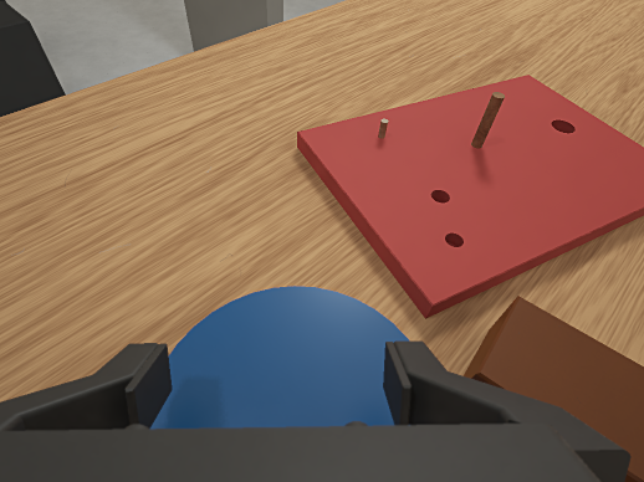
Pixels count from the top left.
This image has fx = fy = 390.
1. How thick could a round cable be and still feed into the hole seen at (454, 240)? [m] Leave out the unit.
0.008
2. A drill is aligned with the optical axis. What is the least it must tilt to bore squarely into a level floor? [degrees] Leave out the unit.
41
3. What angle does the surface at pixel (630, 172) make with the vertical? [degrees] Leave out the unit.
90
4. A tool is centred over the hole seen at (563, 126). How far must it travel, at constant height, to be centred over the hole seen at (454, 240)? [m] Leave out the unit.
0.132
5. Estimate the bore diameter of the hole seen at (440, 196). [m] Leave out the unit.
0.010
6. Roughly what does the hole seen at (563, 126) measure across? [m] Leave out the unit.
0.014
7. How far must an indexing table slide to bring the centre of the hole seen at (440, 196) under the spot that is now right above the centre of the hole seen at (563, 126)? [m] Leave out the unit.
0.113
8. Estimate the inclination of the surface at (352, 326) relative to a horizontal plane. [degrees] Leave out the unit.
0
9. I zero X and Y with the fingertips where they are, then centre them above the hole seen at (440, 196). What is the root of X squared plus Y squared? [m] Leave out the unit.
0.122
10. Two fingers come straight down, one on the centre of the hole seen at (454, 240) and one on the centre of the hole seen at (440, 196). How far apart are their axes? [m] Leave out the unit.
0.029
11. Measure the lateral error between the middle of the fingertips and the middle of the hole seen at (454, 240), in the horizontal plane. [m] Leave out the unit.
0.101
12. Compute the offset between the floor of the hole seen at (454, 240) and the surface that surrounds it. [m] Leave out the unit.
0.007
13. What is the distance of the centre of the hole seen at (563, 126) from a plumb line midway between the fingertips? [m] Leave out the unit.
0.233
